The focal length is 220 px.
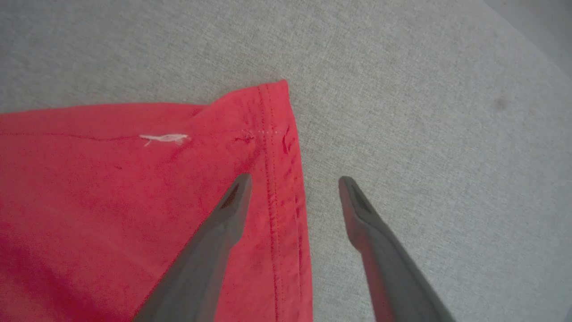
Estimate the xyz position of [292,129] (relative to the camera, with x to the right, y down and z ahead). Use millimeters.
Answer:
(4, -20, 143)

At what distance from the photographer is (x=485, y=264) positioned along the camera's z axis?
0.188 m

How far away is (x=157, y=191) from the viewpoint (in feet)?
0.435

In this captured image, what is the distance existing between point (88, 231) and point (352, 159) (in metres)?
0.172

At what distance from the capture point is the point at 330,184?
0.155 metres

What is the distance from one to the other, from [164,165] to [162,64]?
0.198 ft

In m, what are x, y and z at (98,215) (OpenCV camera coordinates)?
(-0.110, 0.033, 0.127)

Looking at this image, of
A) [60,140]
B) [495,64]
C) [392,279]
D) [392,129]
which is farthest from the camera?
[495,64]

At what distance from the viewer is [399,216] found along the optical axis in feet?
0.547

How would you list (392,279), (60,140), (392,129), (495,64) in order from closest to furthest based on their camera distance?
(392,279) → (60,140) → (392,129) → (495,64)

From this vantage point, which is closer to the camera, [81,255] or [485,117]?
[81,255]

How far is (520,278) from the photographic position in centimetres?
20.1

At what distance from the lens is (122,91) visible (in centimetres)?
12.7

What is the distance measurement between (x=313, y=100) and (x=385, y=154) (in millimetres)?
66

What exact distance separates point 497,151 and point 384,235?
0.625 feet

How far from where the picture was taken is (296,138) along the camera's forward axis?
0.474ft

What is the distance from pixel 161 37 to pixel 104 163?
81 mm

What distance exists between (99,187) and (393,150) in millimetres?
193

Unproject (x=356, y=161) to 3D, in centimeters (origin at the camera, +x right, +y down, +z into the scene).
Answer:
(5.0, 0.1, 15.8)

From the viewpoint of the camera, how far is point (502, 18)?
0.194 m

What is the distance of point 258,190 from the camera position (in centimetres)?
14.0

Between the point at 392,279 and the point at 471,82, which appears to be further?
the point at 471,82
